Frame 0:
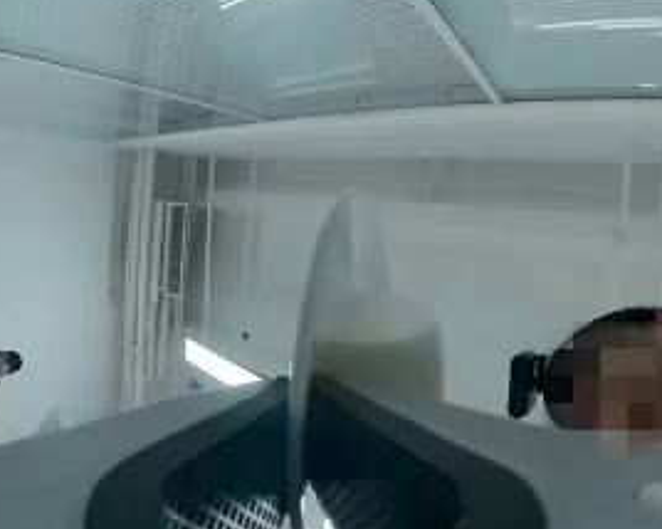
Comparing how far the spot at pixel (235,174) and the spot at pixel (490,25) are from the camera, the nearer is the spot at pixel (490,25).
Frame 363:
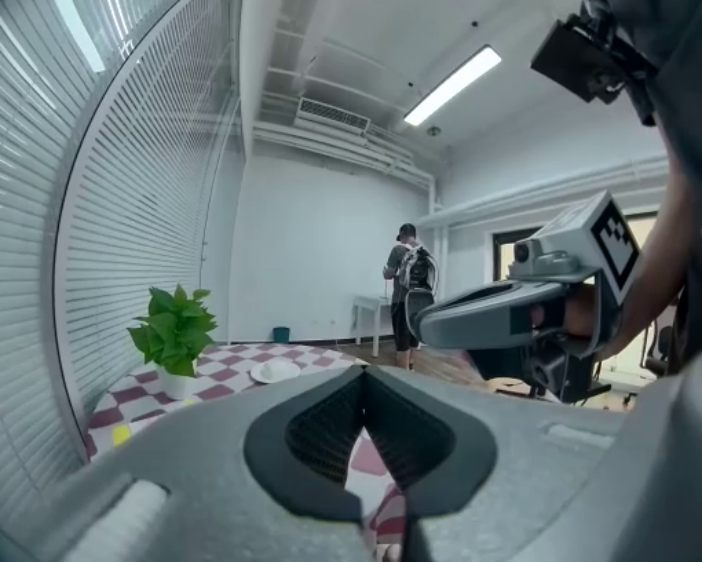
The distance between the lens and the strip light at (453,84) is 1.32 metres.
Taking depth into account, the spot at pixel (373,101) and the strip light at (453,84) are 1.28 metres apart.
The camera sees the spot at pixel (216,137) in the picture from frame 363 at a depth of 1.08 metres.
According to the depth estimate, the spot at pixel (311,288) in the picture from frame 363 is 2.88 metres from the camera.
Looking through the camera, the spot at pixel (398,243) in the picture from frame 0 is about 2.66 metres away.
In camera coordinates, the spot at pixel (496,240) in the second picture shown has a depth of 2.70 metres.
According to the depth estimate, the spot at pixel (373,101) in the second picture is 2.23 metres from the camera.
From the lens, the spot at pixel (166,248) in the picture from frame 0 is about 3.34 metres away.
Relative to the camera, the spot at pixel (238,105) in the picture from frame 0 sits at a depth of 1.58 metres.
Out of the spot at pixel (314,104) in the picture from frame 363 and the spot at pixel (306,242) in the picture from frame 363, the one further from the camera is the spot at pixel (306,242) in the picture from frame 363.
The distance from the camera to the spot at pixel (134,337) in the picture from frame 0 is 3.58 metres.
